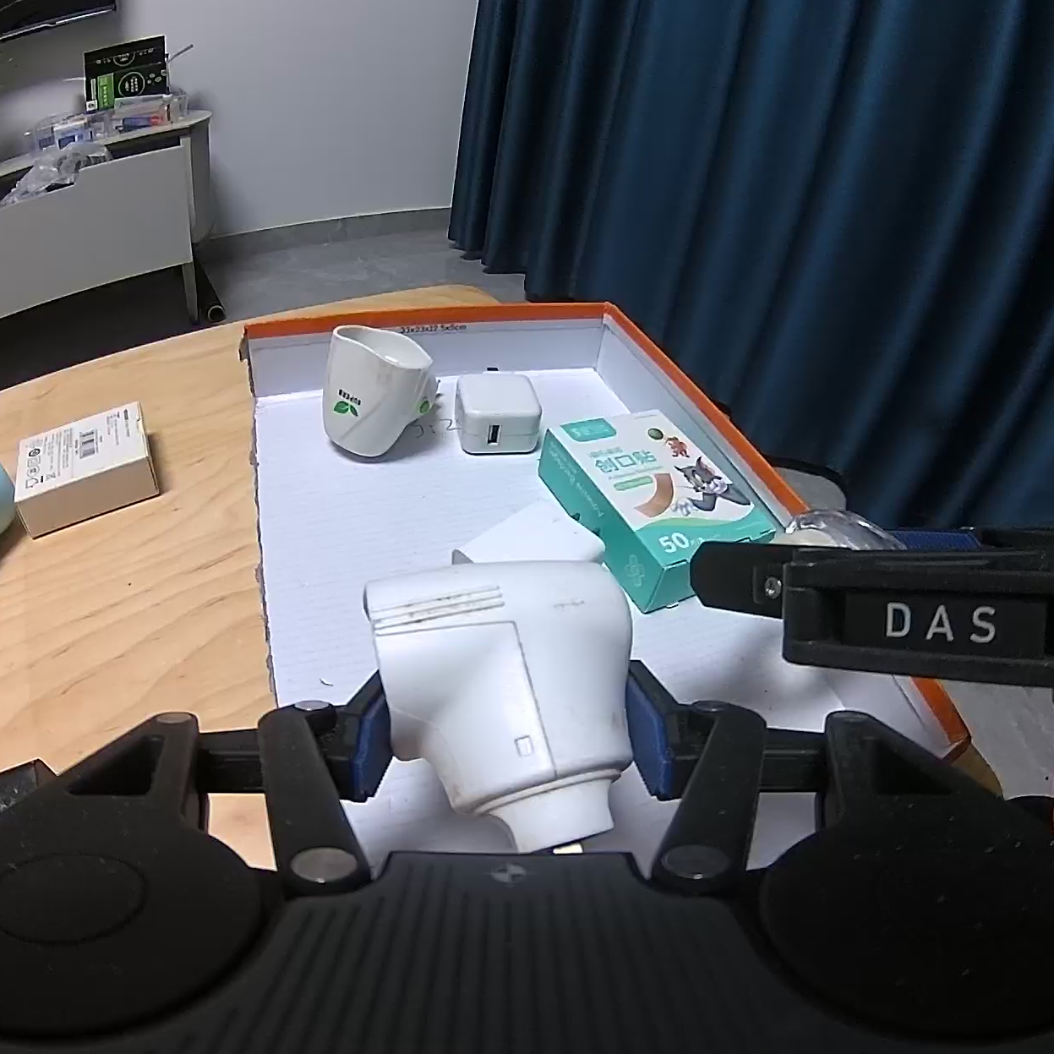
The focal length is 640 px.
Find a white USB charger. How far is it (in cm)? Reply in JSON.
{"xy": [498, 414], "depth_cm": 31.6}
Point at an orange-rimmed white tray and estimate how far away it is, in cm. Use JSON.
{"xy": [688, 395], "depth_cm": 32.6}
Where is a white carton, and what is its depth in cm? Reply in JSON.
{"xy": [86, 467], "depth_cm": 25.5}
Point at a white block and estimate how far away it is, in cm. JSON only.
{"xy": [530, 539], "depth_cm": 25.3}
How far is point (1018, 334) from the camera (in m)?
0.636
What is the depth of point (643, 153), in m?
1.016
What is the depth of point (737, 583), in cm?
15.8
